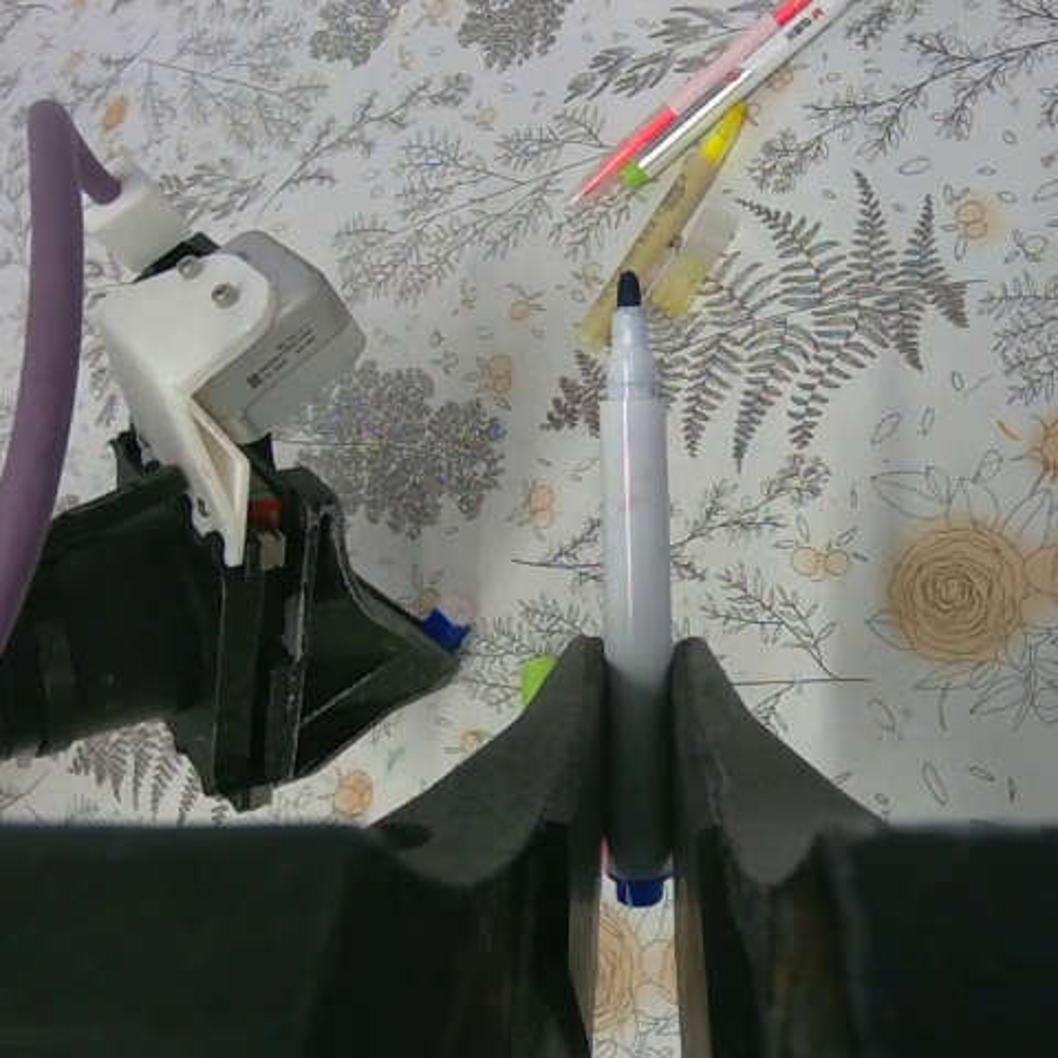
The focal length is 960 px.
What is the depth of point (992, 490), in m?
0.289
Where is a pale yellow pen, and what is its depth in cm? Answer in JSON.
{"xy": [691, 188], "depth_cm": 34.9}
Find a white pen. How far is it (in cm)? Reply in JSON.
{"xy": [638, 552], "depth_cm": 12.7}
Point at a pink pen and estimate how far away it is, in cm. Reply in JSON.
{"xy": [684, 100], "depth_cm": 36.1}
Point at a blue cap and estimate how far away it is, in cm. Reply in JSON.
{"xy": [638, 893], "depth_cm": 12.7}
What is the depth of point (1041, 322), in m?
0.293
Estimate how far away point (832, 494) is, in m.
0.311
